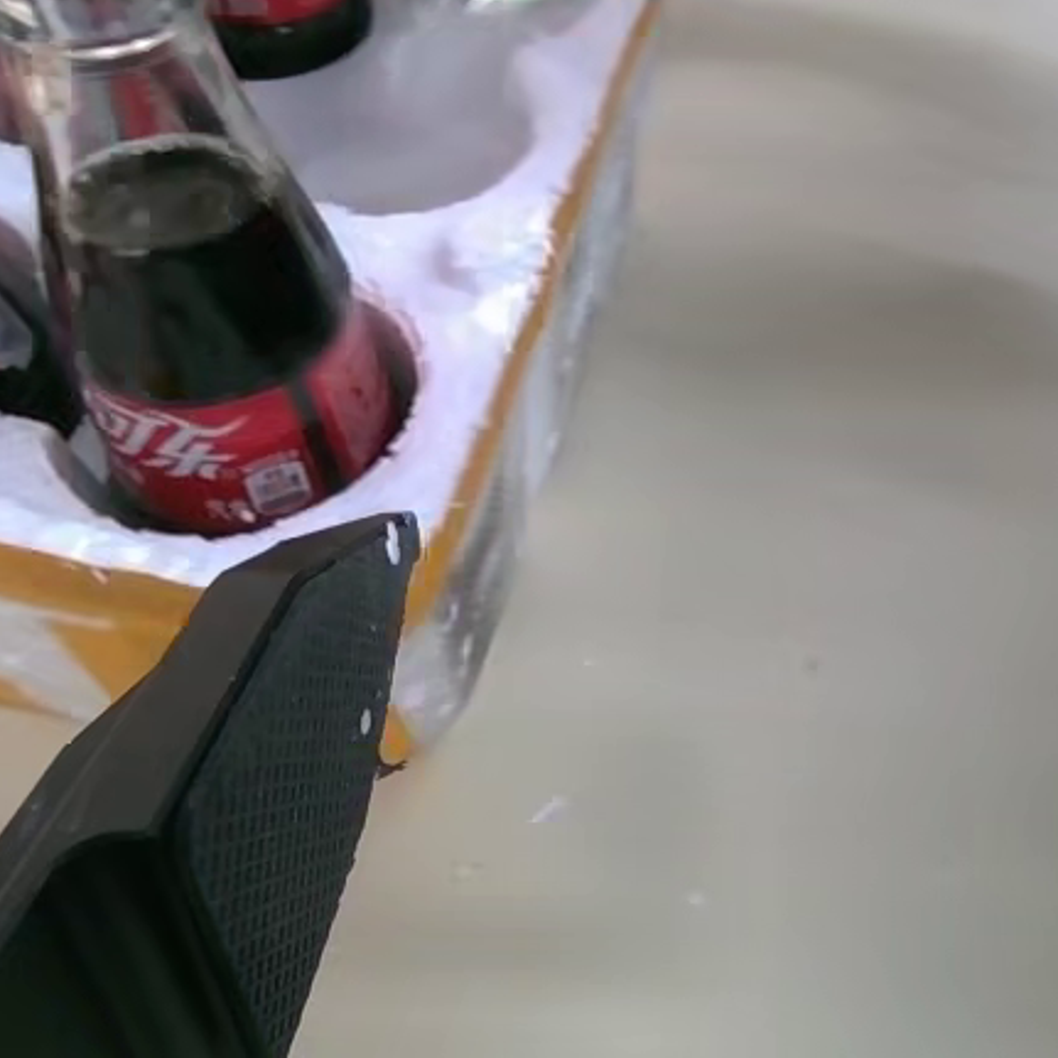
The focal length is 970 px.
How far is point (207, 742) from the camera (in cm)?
6.2
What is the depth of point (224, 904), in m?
0.06
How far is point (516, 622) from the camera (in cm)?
25.7
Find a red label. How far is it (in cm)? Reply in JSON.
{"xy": [231, 467], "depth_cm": 16.2}
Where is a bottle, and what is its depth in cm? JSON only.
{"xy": [244, 389], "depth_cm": 15.3}
